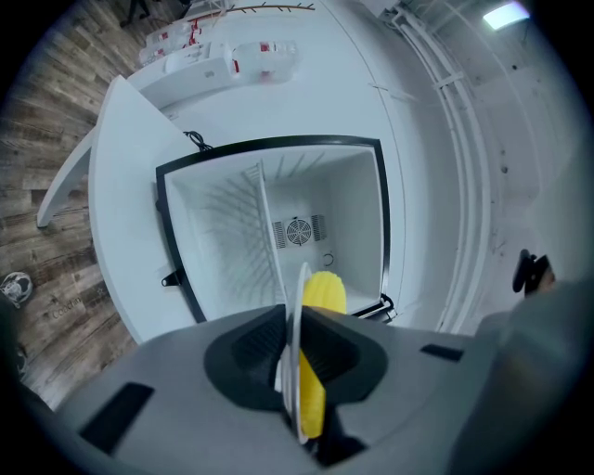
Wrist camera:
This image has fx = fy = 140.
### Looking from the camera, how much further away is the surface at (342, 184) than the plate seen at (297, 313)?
Relative to the camera, the surface at (342, 184) is deeper than the plate seen at (297, 313) by 27.7cm.

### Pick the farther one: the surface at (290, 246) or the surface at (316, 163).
Of the surface at (290, 246) and the surface at (316, 163), the one with the larger depth is the surface at (290, 246).

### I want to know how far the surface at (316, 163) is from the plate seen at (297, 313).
The plate seen at (297, 313) lies at a distance from the surface at (316, 163) of about 31.0cm.

